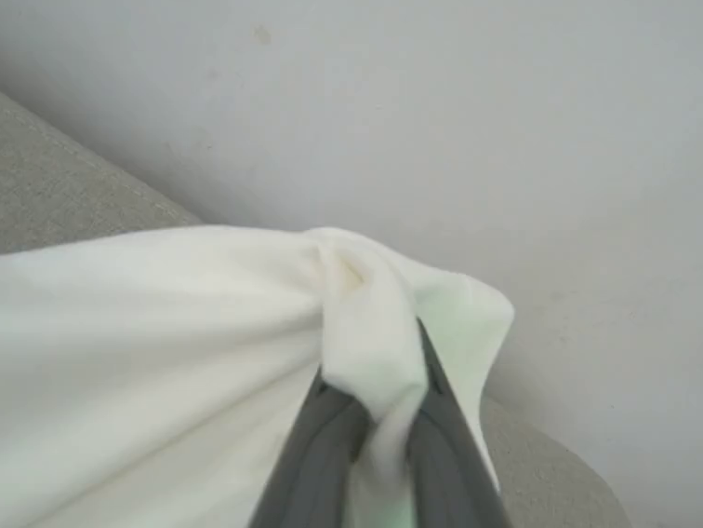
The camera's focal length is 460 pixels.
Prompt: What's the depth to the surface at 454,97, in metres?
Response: Roughly 0.245 m

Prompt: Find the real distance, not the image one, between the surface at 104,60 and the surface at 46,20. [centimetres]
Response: Roughly 4.1 cm

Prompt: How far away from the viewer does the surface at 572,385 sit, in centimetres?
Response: Roughly 42.8 cm

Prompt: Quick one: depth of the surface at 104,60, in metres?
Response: Roughly 0.313 m

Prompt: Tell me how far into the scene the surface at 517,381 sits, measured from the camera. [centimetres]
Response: Roughly 45.4 cm

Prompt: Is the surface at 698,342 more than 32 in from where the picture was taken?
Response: No

